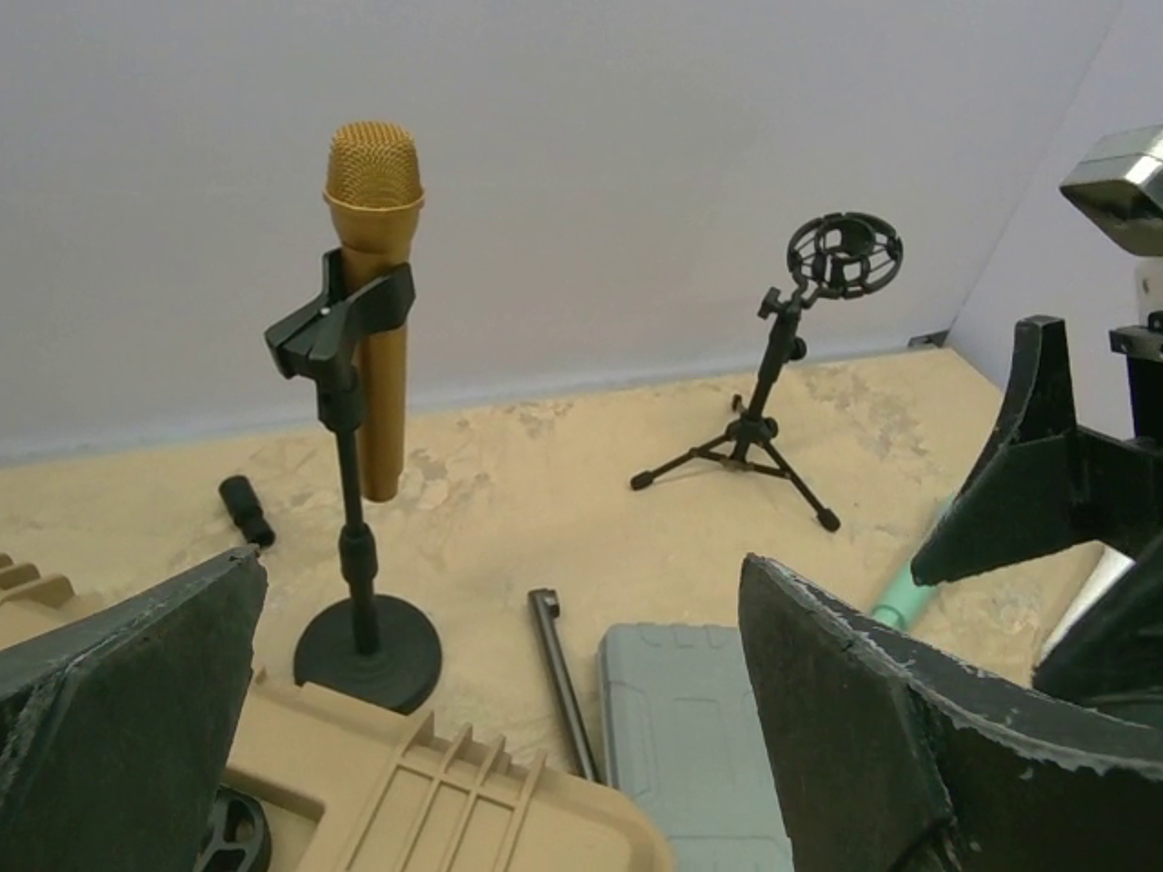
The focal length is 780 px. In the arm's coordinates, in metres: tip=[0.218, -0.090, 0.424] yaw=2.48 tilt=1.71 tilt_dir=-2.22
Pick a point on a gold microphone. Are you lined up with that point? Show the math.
Gold microphone: at (375, 195)
Going straight down, the gripper lands: below the image
Offset right in the image: about -0.068 m
Offset up in the image: about 0.260 m
Image right, in the arm's axes = (cos(yaw), sin(yaw)) = (cos(2.48), sin(2.48)) = (-0.789, 0.614)
Image up, in the arm's axes = (-sin(yaw), cos(yaw)) = (-0.614, -0.789)
Move = offset right * image right + offset up * image up = -0.068 * (-0.789, 0.614) + 0.260 * (-0.614, -0.789) = (-0.106, -0.247) m
New position = tip + move = (0.218, -0.090) + (-0.106, -0.247) = (0.112, -0.337) m
Distance to move = sqrt((-0.106)^2 + (-0.247)^2) = 0.269 m
Lined up (within 0.02 m)? 0.269 >= 0.02, so no
